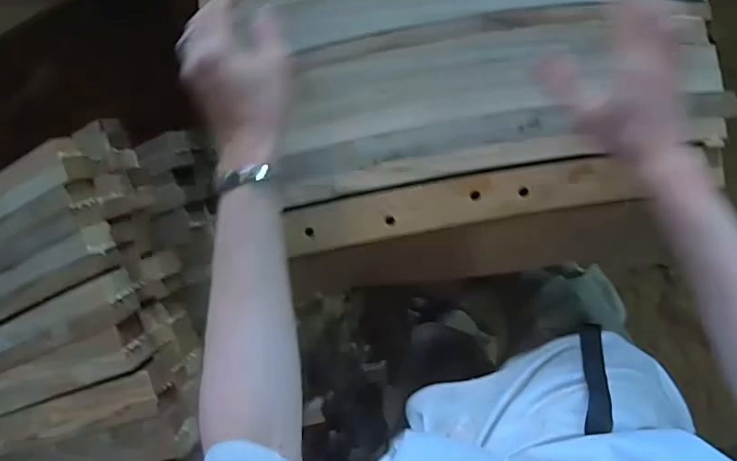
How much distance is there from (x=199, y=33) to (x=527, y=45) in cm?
27.5

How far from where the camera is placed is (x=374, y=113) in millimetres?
494

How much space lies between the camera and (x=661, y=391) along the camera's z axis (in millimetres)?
457

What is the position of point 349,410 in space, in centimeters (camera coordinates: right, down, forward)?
(-3.6, 30.8, 93.3)

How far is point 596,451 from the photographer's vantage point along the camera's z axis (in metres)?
0.35

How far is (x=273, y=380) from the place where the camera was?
37.1 cm

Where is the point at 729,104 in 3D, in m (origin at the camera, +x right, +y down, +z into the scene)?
(0.333, -0.135, 0.445)

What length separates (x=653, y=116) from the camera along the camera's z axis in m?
0.37

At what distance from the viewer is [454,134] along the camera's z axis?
1.601 ft

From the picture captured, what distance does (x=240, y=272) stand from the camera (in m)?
0.39

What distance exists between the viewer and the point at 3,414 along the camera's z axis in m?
0.53

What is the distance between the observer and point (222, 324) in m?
0.38

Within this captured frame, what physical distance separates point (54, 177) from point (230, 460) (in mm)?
323

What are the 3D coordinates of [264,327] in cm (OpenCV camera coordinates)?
(-7.2, 6.5, 37.8)
